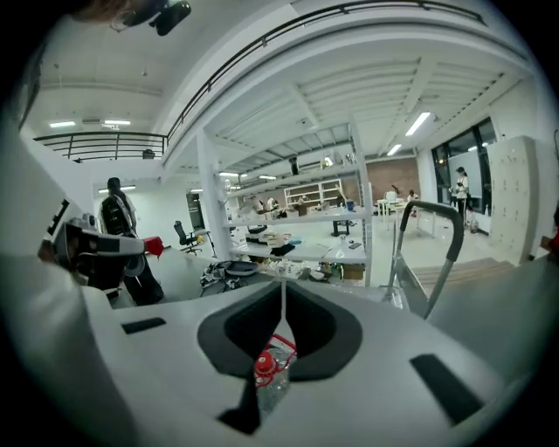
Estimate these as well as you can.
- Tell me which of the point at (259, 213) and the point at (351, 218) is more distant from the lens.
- the point at (259, 213)
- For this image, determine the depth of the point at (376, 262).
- 6.3 feet
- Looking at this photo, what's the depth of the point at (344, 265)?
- 4.6 feet
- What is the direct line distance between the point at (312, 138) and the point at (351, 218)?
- 3.1 feet
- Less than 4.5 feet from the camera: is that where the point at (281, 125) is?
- no
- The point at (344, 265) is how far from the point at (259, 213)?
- 4.1 feet
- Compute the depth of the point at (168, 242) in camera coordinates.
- 13.2 feet
